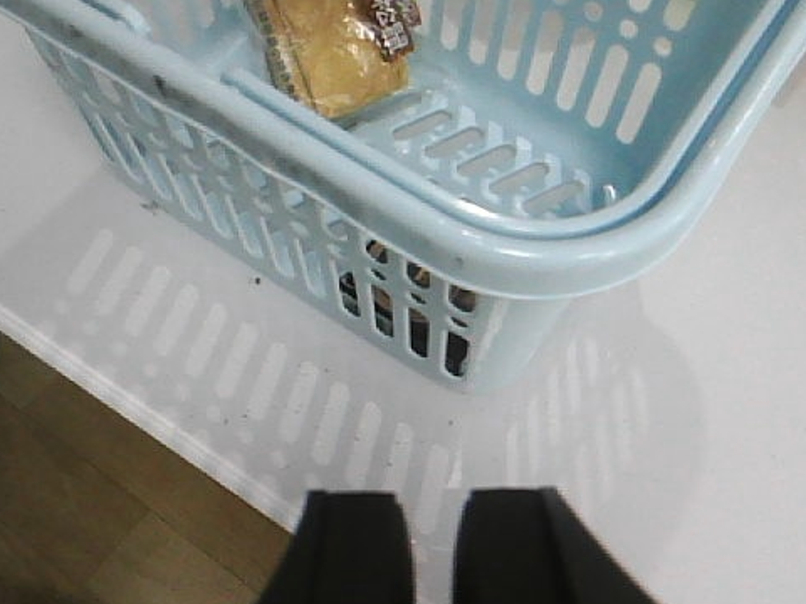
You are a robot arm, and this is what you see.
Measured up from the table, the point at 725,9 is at 13.1 cm.
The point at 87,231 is 0.0 cm above the table.
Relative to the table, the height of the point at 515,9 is 7.3 cm.
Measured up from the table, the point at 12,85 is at 0.0 cm.
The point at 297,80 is 5.1 cm above the table.
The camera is 38.0 cm above the table.
